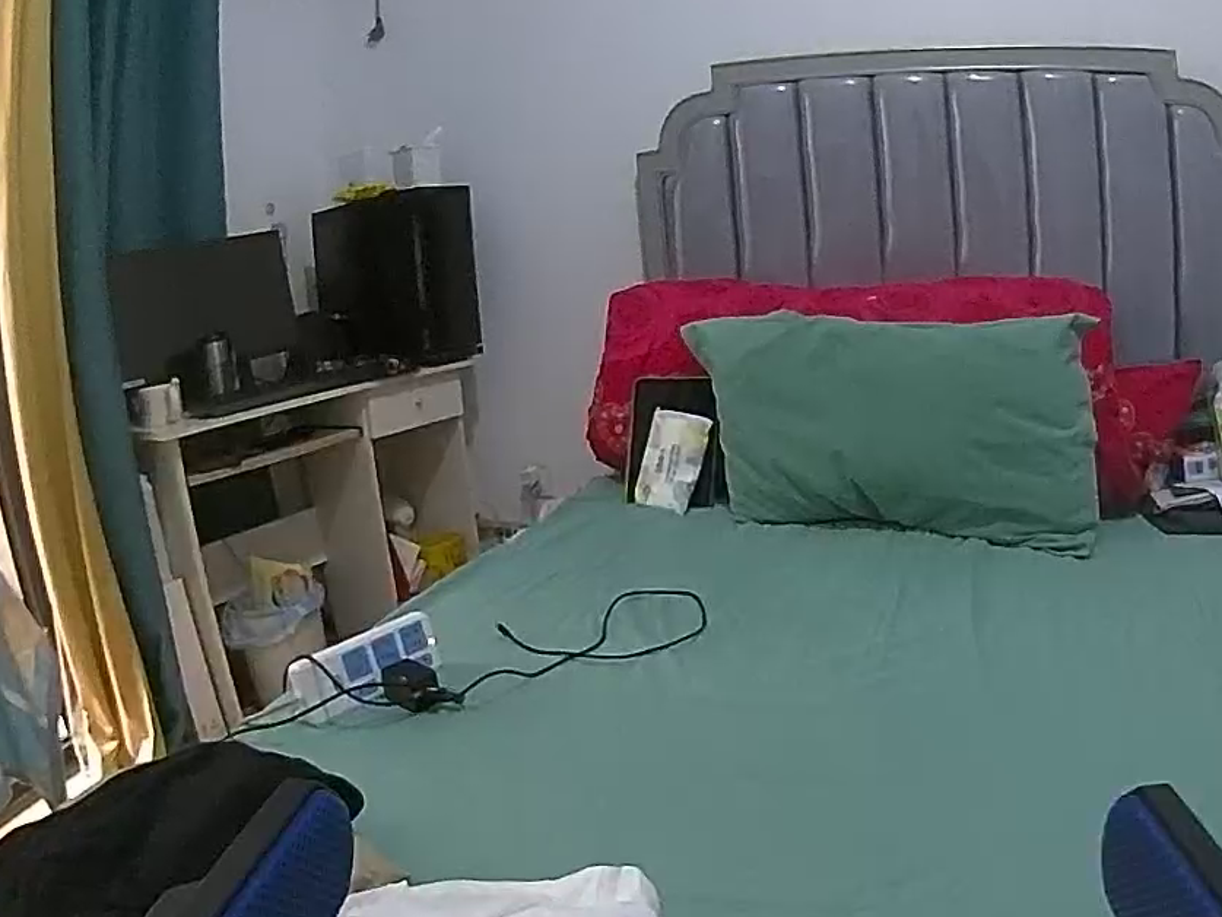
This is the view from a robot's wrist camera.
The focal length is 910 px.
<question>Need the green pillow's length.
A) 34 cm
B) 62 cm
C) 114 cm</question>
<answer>B</answer>
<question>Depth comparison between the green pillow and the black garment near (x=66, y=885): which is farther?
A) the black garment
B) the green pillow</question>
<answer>B</answer>
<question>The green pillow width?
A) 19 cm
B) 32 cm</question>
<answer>B</answer>
